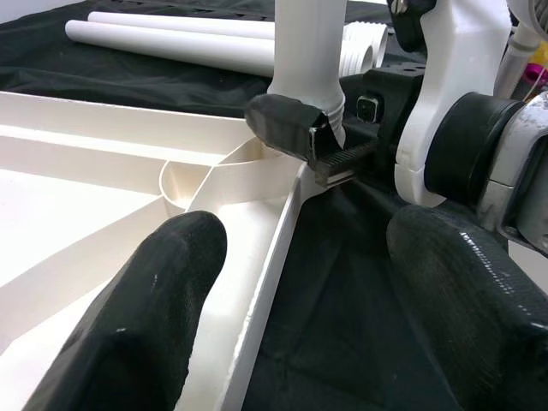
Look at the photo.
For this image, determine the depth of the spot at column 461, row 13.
11.7 cm
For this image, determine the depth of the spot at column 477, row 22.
12.0 cm
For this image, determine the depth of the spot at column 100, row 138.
23.5 cm
